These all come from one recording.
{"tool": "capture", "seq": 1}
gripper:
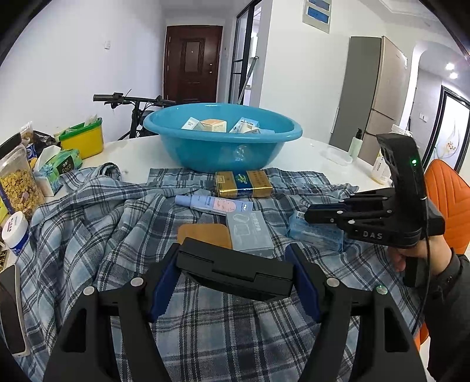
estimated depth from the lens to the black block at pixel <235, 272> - 0.3 ft
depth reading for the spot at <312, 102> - 5.0 ft
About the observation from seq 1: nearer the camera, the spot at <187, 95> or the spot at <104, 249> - the spot at <104, 249>
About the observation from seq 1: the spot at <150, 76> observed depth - 6.9 ft
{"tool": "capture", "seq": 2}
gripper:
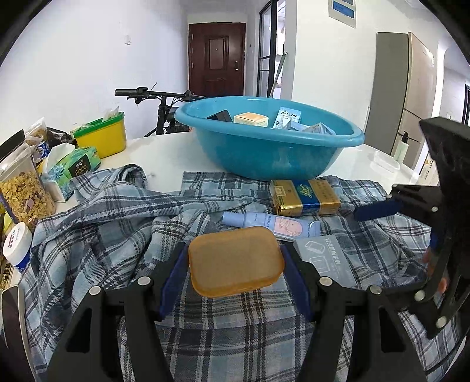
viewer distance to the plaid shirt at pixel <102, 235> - 0.5 ft
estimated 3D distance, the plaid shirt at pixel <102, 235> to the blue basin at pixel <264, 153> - 0.7 ft
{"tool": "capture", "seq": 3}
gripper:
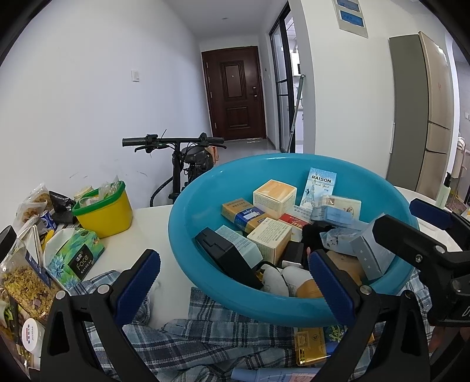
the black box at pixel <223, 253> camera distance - 0.5 ft
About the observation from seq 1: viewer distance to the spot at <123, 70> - 3.6 ft
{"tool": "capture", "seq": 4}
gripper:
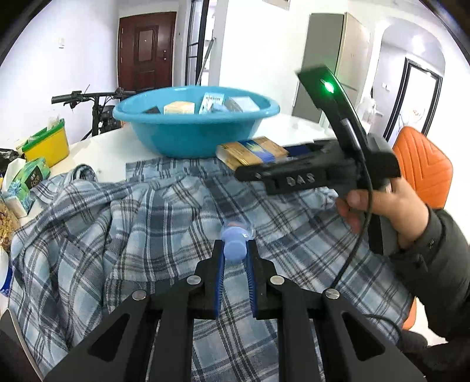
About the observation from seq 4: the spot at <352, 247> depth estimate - 0.6 ft
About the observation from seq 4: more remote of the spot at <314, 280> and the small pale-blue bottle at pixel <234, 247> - the spot at <314, 280>
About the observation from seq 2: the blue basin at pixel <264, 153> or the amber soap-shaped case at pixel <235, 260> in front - the amber soap-shaped case
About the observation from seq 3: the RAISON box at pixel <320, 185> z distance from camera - 1.0 ft
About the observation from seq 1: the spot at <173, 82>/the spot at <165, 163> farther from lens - the spot at <173, 82>
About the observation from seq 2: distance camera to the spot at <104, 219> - 0.5 ft
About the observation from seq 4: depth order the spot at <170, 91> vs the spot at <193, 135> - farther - the spot at <170, 91>
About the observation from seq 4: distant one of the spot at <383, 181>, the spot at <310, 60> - the spot at <310, 60>
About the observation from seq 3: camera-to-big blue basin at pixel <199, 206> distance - 0.9 ft
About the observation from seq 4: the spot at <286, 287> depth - 0.2 ft
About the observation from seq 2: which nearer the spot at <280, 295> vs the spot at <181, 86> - the spot at <280, 295>
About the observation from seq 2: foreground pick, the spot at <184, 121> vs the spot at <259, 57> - the spot at <184, 121>
